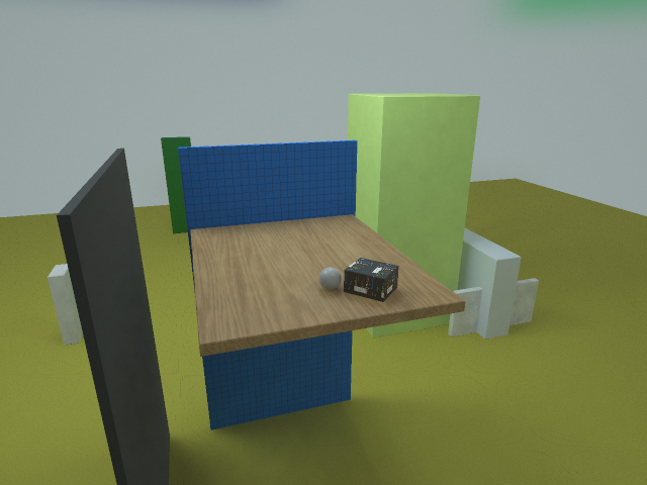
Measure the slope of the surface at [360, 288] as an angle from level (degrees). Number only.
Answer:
90
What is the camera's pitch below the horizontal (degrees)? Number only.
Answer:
20
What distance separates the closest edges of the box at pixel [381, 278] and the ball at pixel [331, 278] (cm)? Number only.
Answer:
1.1
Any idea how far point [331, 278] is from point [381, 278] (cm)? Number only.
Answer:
12.9
